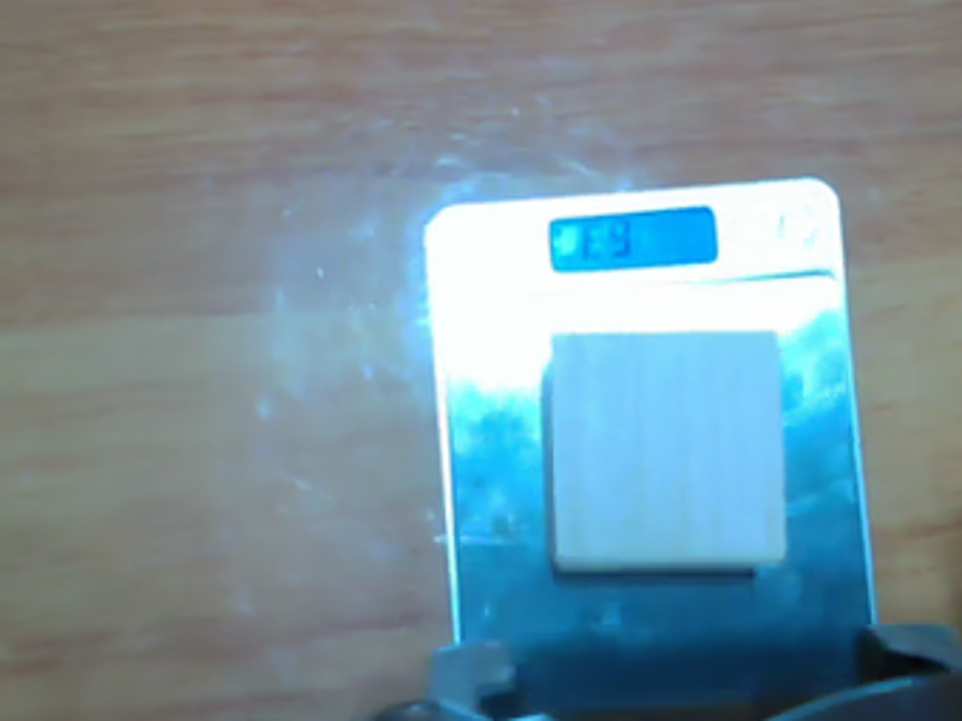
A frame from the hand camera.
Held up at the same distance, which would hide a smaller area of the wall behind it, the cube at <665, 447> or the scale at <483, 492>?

the cube

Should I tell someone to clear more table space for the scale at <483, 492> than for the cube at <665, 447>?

yes

